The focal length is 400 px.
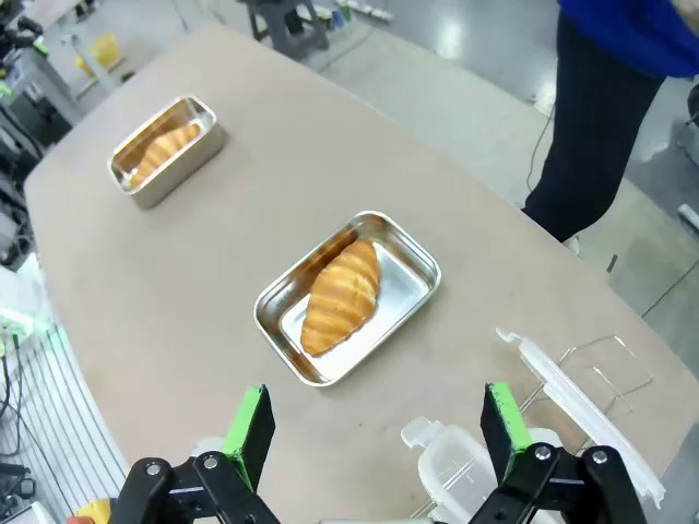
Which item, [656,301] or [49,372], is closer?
[49,372]

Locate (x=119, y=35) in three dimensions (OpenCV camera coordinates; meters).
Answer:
(-2.035, -2.089, 2.646)

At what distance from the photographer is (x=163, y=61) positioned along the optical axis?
0.738 metres

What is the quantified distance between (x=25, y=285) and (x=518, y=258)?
3.178 feet

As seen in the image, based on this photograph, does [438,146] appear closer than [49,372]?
No

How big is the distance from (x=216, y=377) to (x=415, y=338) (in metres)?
0.239

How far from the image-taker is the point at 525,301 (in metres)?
0.425

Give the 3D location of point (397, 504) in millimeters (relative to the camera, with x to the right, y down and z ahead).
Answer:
(50, 243, 362)

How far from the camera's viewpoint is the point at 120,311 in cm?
50.5

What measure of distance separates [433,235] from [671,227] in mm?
1483

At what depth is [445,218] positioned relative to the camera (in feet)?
1.580

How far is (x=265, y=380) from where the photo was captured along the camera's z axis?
43.7cm

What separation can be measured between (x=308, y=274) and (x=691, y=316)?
5.069ft

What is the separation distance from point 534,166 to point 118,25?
12.168ft

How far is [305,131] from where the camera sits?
57.1 cm

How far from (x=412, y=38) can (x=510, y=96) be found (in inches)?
27.48

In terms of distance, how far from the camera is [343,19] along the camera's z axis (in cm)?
209.3

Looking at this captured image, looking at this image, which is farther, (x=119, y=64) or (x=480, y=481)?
(x=119, y=64)

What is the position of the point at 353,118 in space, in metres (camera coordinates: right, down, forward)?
(0.006, -0.230, 0.568)

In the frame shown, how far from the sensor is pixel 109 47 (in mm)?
2334

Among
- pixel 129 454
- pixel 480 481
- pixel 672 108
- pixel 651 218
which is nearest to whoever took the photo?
pixel 480 481

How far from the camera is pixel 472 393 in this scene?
15.61 inches

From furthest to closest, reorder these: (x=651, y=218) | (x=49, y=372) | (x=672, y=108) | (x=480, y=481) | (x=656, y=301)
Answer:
(x=672, y=108)
(x=651, y=218)
(x=656, y=301)
(x=49, y=372)
(x=480, y=481)
